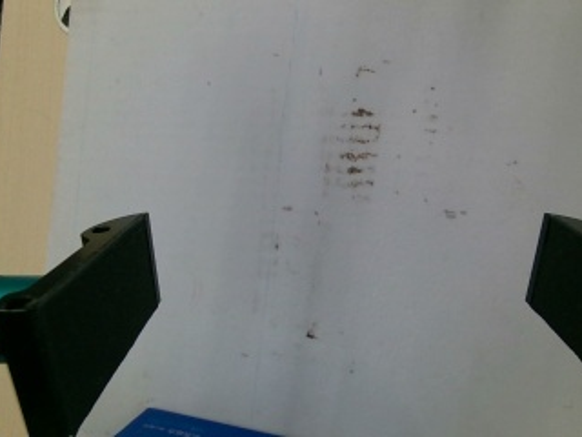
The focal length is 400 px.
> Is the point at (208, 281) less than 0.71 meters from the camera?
Yes.
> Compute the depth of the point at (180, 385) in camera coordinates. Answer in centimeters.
33.8 centimeters or so.
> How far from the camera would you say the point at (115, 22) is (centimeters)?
Approximately 35.0 centimeters.
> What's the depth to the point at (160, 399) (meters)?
The camera is 0.341 meters from the point at (160, 399).
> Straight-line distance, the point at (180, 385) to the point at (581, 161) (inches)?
Around 14.2 inches, point to point.
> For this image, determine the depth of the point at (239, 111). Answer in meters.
Roughly 0.328 meters from the viewpoint.
